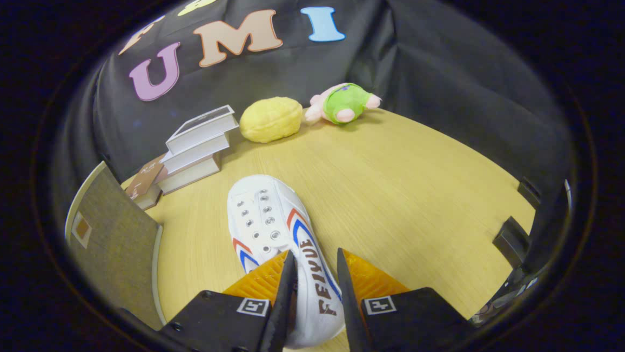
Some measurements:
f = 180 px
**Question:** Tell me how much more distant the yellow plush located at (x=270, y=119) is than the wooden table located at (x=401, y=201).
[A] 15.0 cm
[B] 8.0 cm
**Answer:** [A]

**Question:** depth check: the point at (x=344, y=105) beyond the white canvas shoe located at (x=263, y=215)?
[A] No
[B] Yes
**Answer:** [B]

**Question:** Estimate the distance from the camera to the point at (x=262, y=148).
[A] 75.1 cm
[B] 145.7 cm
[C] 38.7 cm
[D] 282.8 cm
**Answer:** [C]

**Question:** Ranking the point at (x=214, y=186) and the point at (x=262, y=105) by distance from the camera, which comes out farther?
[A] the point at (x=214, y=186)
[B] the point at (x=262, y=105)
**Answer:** [B]

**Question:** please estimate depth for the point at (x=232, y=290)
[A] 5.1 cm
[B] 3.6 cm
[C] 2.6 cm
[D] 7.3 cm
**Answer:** [D]

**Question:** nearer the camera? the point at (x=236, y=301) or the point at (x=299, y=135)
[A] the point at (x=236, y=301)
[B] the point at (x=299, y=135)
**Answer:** [A]

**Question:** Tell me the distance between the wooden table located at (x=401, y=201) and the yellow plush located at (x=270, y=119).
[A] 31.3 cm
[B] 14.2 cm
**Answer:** [A]

